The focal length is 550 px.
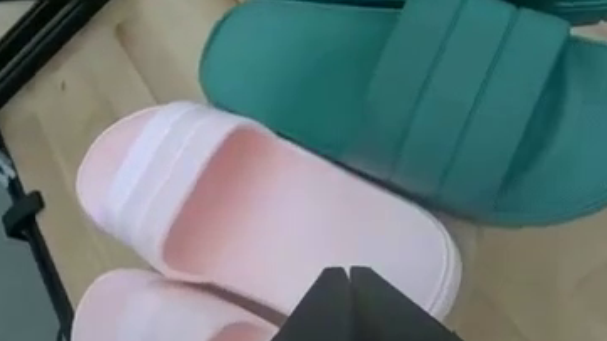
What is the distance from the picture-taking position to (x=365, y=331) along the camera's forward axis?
83mm

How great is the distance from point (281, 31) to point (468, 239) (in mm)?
163

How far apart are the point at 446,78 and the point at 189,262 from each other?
6.45 inches

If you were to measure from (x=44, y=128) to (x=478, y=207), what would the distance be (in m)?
0.572

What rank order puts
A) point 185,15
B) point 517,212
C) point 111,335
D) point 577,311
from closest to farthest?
point 517,212
point 111,335
point 577,311
point 185,15

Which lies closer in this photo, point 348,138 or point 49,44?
point 348,138

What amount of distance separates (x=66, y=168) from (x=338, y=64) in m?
0.435

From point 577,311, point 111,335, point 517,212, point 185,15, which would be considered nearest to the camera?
point 517,212

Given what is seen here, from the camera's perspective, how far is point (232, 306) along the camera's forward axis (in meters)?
0.271

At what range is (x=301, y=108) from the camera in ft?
1.029

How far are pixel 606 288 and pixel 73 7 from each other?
65.3 centimetres

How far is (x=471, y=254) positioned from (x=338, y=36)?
141 millimetres

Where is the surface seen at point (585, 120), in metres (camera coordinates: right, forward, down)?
(0.133, 0.257, -0.024)

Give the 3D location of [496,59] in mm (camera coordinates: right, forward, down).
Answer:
(88, 249, -50)

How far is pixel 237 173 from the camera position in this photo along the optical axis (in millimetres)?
310

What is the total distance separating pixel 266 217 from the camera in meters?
0.305

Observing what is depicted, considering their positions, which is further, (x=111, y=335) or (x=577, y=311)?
(x=577, y=311)

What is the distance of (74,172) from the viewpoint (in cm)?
61.9

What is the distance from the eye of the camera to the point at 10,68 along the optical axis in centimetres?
70.1

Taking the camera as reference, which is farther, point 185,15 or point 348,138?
point 185,15

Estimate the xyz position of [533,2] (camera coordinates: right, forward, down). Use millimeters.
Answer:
(113, 270, -82)

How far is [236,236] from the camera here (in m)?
0.306

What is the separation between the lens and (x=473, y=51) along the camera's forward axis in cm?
25.2
